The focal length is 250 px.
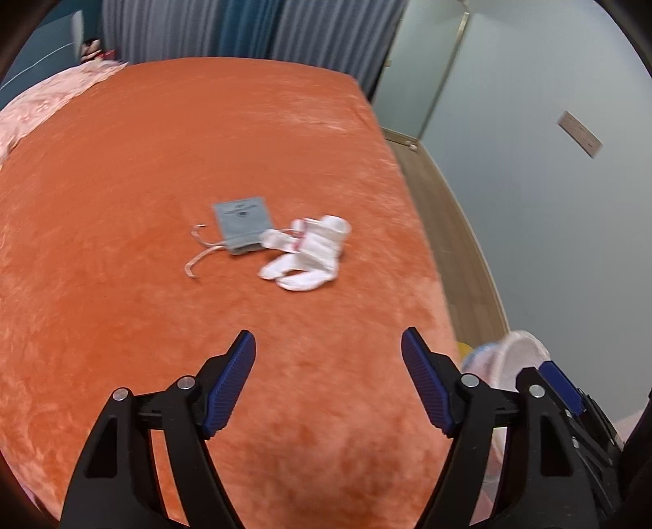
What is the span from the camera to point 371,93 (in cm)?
155.3

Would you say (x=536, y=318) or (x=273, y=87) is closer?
(x=273, y=87)

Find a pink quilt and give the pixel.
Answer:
(45, 102)

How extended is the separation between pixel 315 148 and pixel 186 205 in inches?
11.71

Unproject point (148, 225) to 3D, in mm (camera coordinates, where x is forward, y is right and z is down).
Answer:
(295, -258, -58)

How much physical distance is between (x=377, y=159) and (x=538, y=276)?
35.79 inches

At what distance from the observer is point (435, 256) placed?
1152mm

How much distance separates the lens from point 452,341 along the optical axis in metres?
0.322

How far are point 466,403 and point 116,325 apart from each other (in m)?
0.326

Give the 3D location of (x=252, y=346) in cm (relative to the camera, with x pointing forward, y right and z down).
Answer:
(10.6, -3.3, 3.6)

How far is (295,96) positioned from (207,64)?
2.142ft

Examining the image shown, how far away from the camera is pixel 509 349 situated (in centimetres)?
32.3

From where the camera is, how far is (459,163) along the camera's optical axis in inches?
54.07

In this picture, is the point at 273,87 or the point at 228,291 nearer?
the point at 228,291

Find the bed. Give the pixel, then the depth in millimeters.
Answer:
(171, 163), 376 millimeters

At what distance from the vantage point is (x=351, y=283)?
12.91 inches

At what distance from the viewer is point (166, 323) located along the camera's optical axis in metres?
0.235

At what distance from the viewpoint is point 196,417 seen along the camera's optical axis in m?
0.061

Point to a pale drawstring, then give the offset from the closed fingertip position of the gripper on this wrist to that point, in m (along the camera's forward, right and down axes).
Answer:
(200,256), offset (0.161, -0.159, -0.045)

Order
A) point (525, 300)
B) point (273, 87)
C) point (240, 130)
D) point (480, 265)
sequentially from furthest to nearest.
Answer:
point (480, 265) → point (525, 300) → point (273, 87) → point (240, 130)

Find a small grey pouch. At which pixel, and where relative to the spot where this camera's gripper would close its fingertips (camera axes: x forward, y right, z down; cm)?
(241, 223), offset (20.2, -11.7, -9.3)
